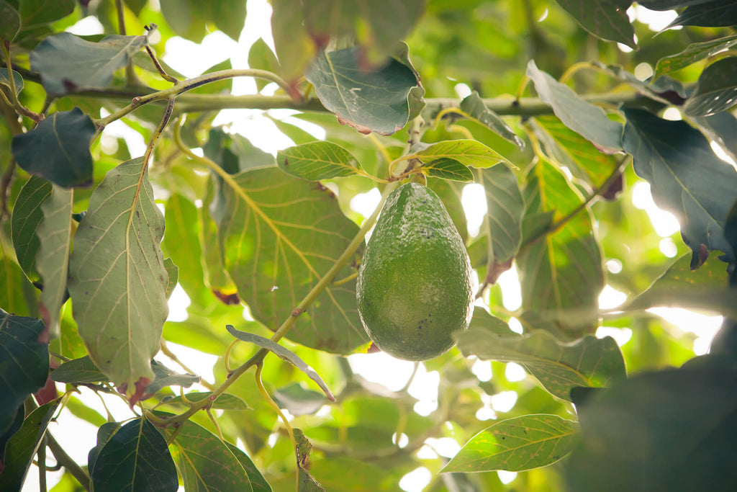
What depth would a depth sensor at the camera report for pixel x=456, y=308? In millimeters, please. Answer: 402
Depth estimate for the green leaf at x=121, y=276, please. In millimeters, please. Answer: 394
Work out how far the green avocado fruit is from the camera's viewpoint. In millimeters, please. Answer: 395
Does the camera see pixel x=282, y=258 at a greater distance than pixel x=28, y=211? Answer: Yes.
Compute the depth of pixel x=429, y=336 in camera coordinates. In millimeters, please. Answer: 394
